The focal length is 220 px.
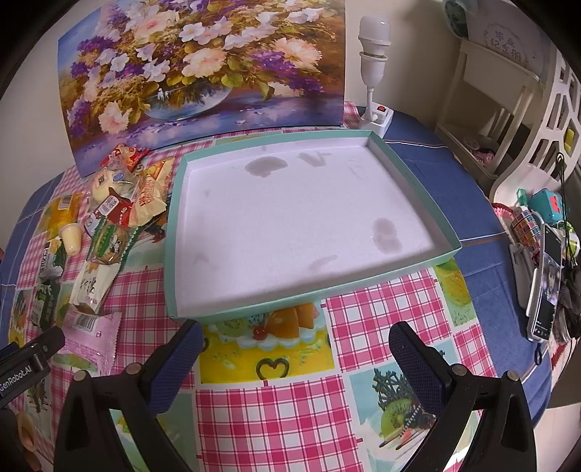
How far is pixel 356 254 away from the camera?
21.7 cm

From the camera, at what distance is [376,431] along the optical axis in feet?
0.428

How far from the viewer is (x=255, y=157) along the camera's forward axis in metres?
0.295

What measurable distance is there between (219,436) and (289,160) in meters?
0.329

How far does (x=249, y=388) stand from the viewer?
15.4 cm

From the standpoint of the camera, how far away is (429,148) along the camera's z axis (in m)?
0.348

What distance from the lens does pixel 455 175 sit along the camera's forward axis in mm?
308

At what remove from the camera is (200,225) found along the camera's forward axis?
233mm

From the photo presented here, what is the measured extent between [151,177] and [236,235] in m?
0.144

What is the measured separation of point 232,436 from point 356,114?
546 mm

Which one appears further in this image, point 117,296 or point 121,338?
point 117,296

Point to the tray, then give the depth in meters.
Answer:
(410,174), 0.251 meters

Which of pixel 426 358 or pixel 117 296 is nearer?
pixel 426 358

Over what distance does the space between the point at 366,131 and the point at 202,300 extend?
329 mm

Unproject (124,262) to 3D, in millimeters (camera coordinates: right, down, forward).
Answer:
(-202, 8, 208)

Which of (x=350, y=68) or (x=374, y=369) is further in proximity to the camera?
(x=350, y=68)

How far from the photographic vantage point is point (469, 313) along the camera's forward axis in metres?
0.184

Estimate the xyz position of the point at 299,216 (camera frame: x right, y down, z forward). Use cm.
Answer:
(0.6, -4.3, 24.0)
